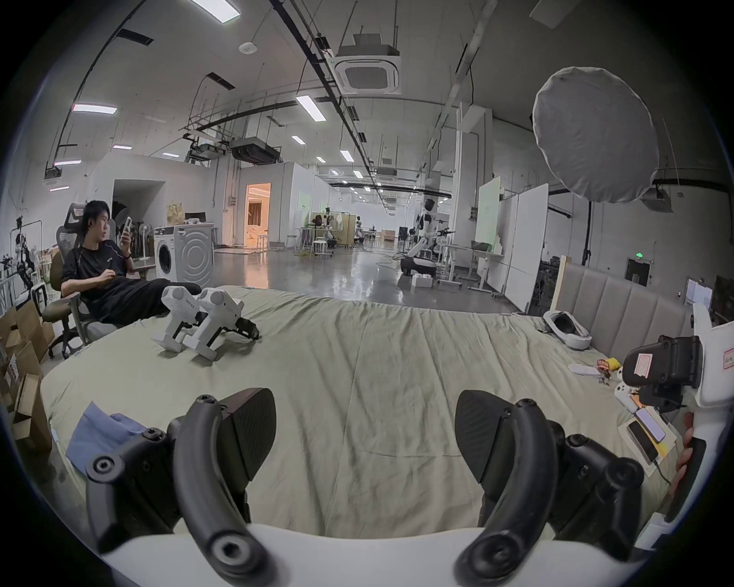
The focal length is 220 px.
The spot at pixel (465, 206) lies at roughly 5.13 m from the camera.
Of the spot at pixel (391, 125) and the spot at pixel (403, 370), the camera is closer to the spot at pixel (403, 370).
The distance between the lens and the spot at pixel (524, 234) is 2.57 m.
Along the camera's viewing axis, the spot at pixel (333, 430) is 0.33 m out.
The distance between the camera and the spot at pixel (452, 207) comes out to 5.44 m.
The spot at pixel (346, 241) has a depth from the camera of 6.80 m.
